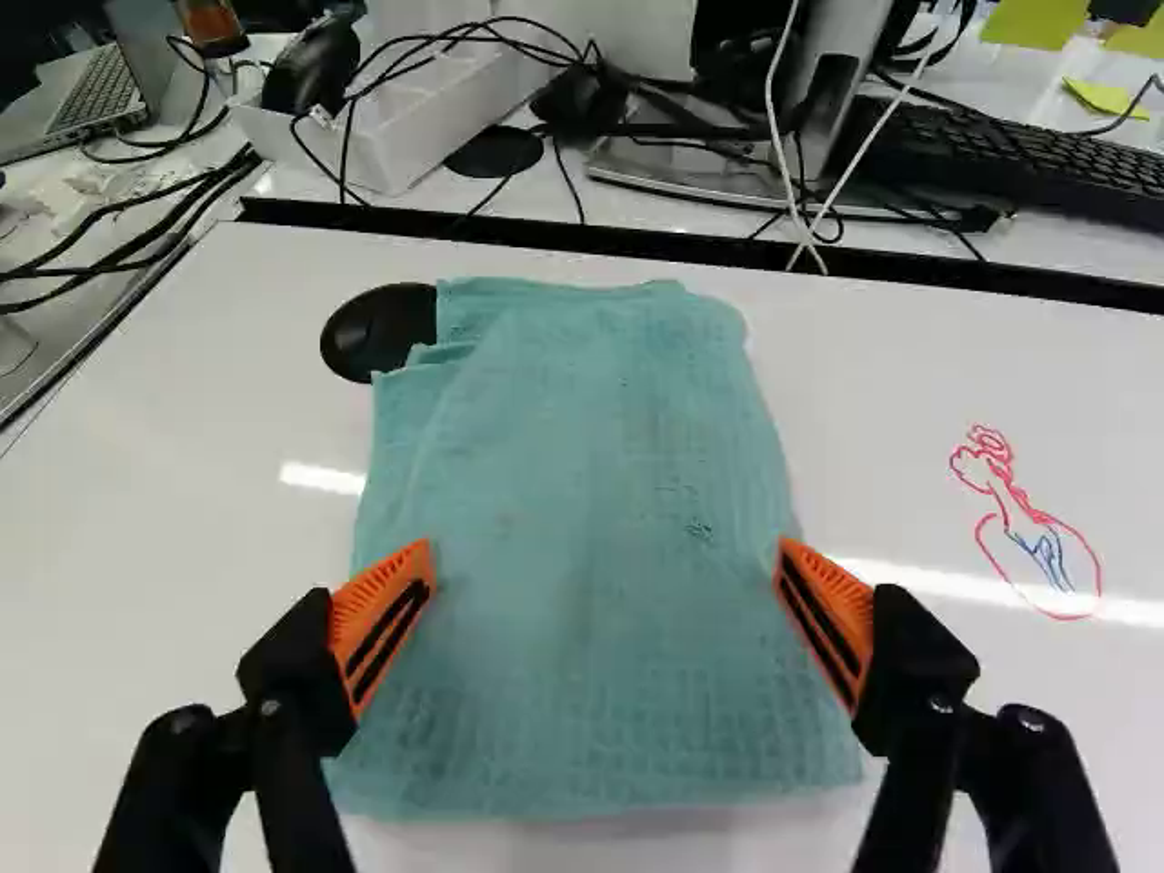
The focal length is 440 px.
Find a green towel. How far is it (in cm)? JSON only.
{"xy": [604, 659], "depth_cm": 16.7}
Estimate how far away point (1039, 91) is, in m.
0.47
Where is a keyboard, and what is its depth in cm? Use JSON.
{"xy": [952, 150], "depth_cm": 32.3}
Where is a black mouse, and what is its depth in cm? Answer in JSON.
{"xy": [313, 71], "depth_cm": 34.1}
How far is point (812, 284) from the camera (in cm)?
29.7
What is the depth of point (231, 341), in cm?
27.2
